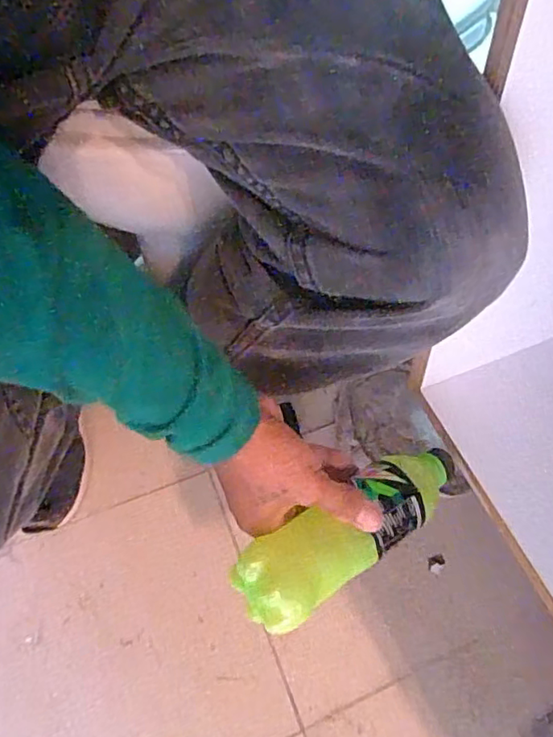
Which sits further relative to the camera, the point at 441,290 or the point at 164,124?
the point at 164,124

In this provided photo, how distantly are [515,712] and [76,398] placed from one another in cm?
54.0

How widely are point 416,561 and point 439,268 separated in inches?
18.17

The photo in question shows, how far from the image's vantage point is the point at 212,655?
24.08 inches

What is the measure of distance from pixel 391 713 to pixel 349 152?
54.0 cm

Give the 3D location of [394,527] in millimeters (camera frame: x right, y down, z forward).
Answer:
(92, 123, 440)

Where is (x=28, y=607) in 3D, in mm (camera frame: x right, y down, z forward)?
(-264, 257, 638)

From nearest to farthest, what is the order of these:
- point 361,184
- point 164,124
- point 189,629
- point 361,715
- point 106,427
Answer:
point 361,184, point 164,124, point 361,715, point 189,629, point 106,427

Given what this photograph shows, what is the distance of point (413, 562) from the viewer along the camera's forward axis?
648 millimetres

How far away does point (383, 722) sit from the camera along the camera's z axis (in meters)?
0.562

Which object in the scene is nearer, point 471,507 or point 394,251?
point 394,251

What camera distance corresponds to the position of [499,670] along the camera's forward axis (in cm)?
58.2

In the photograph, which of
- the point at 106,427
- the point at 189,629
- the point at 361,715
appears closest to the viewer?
the point at 361,715

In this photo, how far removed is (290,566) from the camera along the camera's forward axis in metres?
0.397

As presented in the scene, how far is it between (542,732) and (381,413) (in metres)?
0.381

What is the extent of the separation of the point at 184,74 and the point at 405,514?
1.103 ft

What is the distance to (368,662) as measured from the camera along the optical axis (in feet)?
1.953

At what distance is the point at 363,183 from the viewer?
0.945 feet

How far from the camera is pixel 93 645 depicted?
0.623 meters

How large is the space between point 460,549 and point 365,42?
1.794ft

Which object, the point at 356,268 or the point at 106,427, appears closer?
the point at 356,268

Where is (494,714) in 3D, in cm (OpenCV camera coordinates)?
(22.0, 35.0, 56.2)

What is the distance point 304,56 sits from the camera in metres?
0.290
